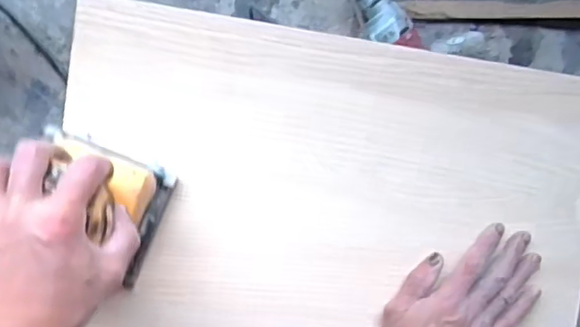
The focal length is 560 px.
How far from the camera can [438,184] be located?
1.715 ft

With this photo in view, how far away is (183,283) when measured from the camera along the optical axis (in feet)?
1.689

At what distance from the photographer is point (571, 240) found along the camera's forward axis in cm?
52.4

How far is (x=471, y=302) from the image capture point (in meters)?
0.499

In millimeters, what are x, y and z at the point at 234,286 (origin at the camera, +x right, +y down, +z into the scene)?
(-51, 114, 519)

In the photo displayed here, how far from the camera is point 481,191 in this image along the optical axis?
1.720 feet

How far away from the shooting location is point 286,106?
51.4 centimetres

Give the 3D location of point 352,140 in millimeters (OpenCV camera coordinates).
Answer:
(58, -21, 516)

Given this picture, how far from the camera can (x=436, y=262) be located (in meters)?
0.512

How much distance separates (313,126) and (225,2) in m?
0.444

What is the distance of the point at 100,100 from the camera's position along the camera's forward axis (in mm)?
495

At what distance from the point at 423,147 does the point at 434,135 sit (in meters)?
0.015

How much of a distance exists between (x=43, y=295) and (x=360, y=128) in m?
0.295

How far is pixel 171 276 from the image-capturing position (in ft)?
1.681

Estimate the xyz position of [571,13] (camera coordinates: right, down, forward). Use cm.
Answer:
(45.9, -24.5, 89.8)

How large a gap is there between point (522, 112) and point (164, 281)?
372 millimetres

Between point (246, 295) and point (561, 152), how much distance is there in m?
0.333

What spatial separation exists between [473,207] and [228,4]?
21.01 inches
